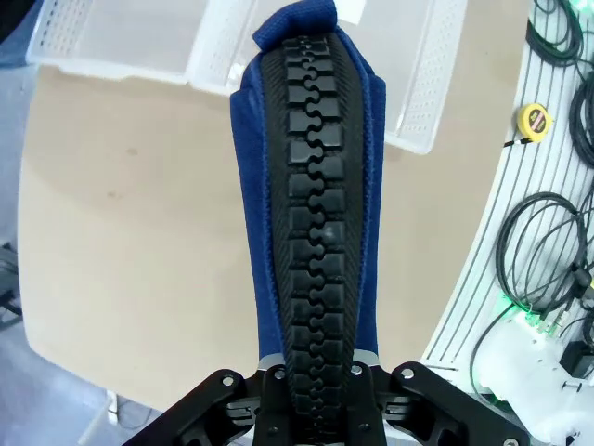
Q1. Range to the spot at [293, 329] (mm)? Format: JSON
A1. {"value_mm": 84}

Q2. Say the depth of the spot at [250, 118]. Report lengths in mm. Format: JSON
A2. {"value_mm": 136}

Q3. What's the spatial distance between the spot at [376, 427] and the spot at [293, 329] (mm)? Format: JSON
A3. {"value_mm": 37}

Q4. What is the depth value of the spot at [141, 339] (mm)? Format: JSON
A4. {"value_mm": 404}

